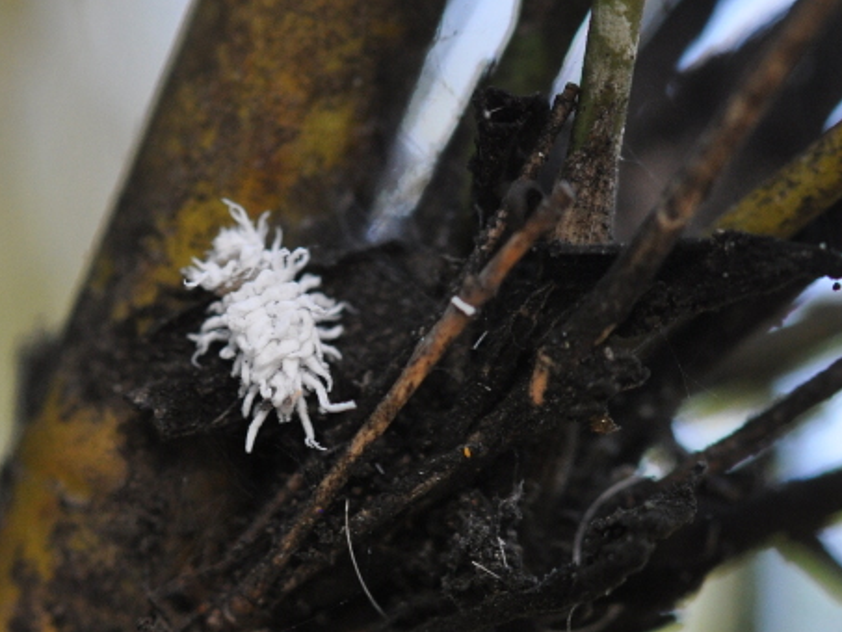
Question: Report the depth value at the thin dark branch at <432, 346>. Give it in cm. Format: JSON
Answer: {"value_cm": 4.8}

